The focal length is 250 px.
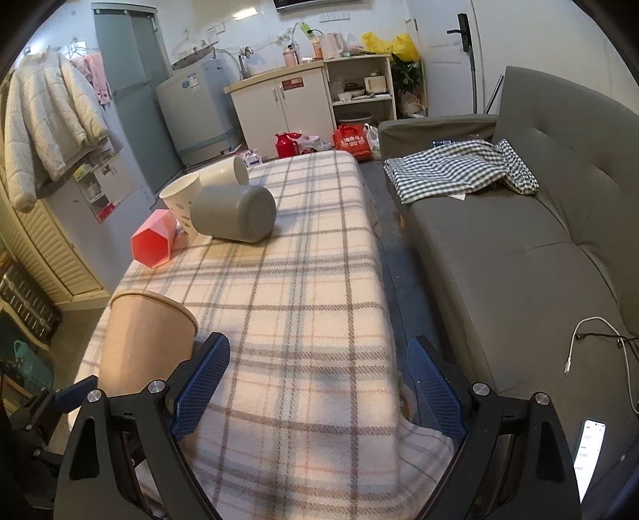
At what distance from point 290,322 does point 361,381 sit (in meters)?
0.080

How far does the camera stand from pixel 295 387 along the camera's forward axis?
16.5 cm

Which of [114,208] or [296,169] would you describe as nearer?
[296,169]

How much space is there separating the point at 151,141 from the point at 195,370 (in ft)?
6.608

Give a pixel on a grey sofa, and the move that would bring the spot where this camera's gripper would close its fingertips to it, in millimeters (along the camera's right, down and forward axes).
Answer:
(519, 248), offset (482, -85, 321)

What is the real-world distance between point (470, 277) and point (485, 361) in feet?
0.598

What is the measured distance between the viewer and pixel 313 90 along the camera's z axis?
1.442 metres

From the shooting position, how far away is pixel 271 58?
1.505 m

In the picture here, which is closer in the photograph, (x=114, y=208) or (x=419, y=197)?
(x=419, y=197)

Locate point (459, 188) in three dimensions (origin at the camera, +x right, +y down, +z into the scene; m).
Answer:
(0.425, -0.243, 0.633)

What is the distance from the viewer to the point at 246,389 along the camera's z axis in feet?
0.555

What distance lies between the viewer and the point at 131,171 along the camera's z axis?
115.9 centimetres

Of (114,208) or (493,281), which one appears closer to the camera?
(493,281)

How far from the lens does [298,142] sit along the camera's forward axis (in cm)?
147.9

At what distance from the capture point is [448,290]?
18.38 inches

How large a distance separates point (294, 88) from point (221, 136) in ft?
2.167

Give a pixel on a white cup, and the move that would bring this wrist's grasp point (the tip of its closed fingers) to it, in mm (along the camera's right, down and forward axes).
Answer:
(224, 170), offset (-162, -201, 241)

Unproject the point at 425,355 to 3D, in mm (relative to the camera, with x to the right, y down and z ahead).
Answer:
(46, 38, 96)

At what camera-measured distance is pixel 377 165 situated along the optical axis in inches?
62.78
